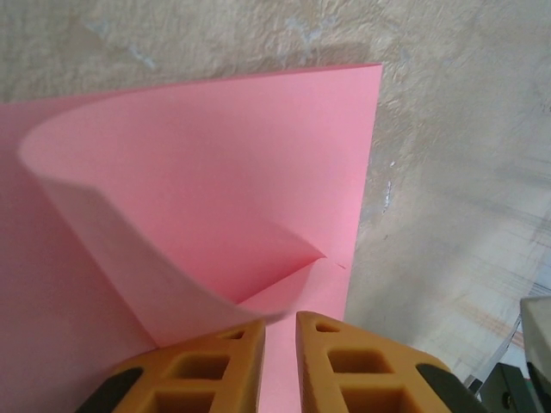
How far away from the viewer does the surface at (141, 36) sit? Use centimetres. about 4.9cm
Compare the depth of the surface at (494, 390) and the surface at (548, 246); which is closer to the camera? the surface at (494, 390)
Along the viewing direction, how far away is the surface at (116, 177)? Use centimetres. about 5.4cm
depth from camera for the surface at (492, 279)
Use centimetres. about 29.3cm
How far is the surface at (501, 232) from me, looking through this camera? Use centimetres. about 25.2cm
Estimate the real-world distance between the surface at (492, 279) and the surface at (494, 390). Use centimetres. about 17.5cm
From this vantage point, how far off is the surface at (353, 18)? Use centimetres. about 7.5cm
